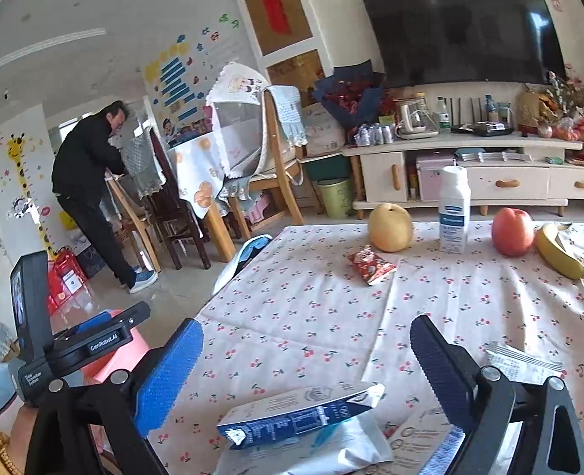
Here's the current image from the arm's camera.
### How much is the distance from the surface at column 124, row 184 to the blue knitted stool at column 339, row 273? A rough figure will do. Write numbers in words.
not in frame

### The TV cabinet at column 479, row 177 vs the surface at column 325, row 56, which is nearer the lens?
the TV cabinet at column 479, row 177

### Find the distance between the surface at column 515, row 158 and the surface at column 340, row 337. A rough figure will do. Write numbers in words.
one hundred forty centimetres

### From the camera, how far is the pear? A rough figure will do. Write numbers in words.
forty centimetres

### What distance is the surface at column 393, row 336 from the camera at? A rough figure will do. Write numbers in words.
twenty-eight centimetres

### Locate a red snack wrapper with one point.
column 369, row 265

